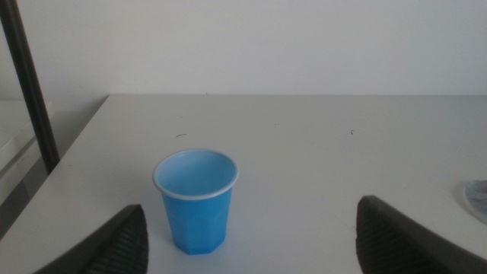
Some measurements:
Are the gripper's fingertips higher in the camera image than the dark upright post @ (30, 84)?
No.
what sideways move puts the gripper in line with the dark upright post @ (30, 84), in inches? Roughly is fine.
Should be 10 in left.
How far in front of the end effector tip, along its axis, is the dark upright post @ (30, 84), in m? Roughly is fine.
0.30 m in the pointing direction.
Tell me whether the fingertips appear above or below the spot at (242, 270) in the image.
In the image, the fingertips are above the spot at (242, 270).
